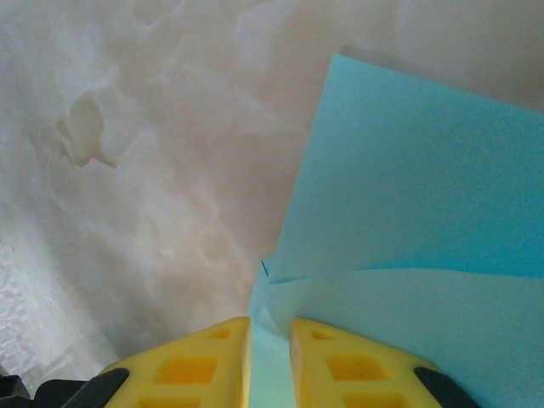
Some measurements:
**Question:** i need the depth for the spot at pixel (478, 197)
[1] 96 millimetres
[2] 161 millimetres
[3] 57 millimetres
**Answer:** 3

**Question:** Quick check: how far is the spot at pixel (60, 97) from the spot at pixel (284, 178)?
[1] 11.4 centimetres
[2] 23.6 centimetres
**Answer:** 1

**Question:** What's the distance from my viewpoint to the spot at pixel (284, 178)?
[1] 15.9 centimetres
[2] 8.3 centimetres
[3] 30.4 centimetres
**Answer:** 2

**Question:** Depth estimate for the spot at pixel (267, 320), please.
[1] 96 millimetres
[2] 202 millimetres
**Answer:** 1

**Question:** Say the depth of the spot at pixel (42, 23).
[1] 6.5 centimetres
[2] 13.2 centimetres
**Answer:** 2

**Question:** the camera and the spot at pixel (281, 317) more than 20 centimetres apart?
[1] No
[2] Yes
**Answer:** 1

